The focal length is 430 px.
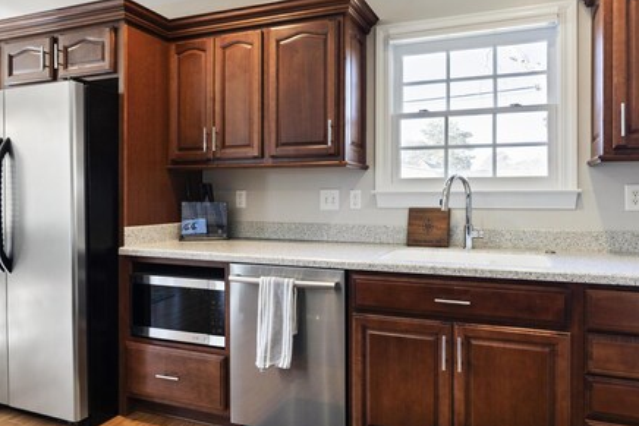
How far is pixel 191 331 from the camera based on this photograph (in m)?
2.37

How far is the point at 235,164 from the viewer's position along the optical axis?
262 cm

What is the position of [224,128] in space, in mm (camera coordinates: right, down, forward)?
(-543, -507, 2632)

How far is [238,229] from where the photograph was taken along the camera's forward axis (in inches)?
118

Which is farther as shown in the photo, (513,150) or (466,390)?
(513,150)

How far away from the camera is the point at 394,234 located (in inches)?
99.4

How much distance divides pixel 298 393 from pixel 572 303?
1.27m

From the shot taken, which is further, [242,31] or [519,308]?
[242,31]

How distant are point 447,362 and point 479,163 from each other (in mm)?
1163

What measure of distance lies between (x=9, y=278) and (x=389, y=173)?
6.98 feet

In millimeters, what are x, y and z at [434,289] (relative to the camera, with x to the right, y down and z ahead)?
(488, 318, 1775)

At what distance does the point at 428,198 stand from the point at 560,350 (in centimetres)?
110

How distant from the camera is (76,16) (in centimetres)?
258

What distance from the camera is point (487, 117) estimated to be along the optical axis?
2358 millimetres

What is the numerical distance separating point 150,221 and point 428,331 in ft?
5.77

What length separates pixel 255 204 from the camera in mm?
2935

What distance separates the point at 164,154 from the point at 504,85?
2066 millimetres

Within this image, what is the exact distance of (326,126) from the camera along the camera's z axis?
2.36 metres

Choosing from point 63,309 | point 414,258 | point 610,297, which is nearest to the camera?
point 610,297

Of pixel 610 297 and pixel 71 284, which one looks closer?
pixel 610 297

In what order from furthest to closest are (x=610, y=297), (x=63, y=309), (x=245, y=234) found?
(x=245, y=234) > (x=63, y=309) > (x=610, y=297)

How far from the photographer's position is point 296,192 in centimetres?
281

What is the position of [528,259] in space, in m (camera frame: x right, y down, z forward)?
(1.01, 0.23, 1.98)
